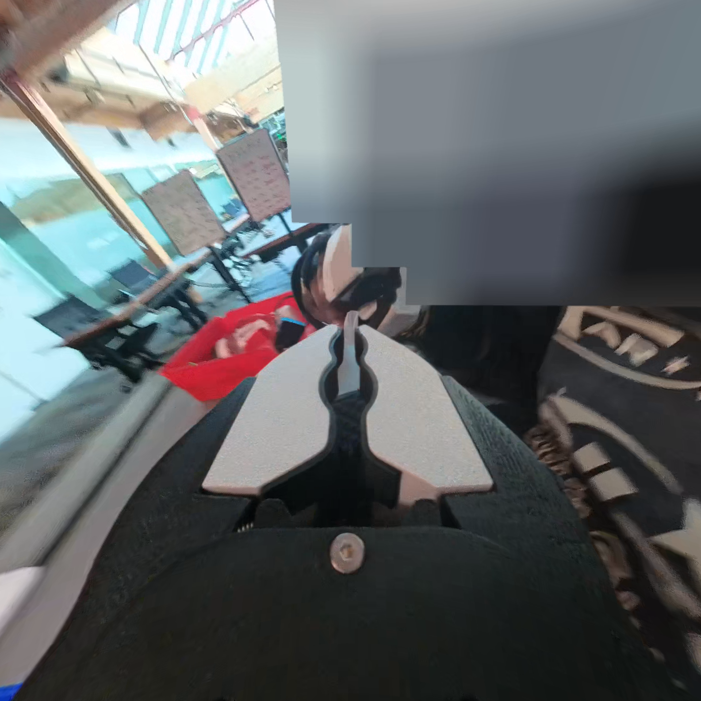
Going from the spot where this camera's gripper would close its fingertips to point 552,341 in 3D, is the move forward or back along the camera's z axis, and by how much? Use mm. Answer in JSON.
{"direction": "forward", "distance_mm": 142}

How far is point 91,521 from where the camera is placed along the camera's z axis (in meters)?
0.47

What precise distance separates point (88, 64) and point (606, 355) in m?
6.75

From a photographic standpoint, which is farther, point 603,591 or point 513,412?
point 513,412

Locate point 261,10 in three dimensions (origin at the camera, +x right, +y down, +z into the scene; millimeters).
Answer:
(-1399, -5337, 4610)

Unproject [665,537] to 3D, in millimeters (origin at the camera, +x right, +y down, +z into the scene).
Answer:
(182, 108, 170)

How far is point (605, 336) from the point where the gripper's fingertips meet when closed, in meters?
0.22

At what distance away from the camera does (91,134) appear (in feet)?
15.73

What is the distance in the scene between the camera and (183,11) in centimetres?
438.3

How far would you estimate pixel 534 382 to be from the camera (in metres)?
0.33

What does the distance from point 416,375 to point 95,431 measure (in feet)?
11.04

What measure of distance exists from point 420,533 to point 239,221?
206.18 inches

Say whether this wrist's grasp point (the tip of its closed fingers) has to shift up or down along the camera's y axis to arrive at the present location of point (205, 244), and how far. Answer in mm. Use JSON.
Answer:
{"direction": "up", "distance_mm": 519}

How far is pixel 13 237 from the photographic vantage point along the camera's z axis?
163.24 inches

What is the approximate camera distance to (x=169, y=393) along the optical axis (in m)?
0.75

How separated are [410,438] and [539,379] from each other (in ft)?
1.03

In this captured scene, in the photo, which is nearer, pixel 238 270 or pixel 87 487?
pixel 87 487

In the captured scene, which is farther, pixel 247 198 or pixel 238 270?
pixel 238 270

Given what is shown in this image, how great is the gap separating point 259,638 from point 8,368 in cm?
575.4

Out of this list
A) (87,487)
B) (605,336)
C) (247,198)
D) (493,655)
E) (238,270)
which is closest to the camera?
(493,655)

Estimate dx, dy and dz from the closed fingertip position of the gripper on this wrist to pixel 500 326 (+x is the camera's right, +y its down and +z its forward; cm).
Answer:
(18.2, -1.9, 21.3)

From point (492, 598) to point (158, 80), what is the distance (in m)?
7.44

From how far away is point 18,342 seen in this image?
13.053ft

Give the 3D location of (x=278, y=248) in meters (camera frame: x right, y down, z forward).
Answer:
(-0.447, -0.627, 1.813)

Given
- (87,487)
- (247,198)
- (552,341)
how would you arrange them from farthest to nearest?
(247,198), (87,487), (552,341)

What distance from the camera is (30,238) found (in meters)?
4.16

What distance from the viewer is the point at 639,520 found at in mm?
184
